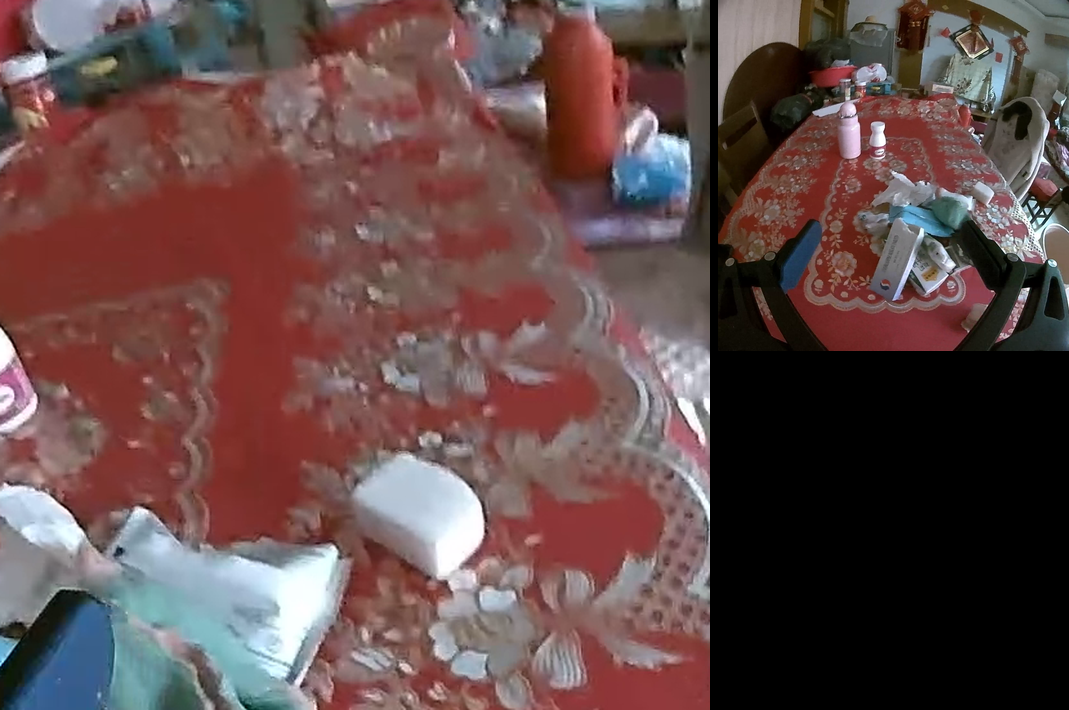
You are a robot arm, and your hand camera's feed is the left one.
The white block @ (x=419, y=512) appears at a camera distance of 36.6 cm.
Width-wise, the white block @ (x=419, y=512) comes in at 6.6 cm.
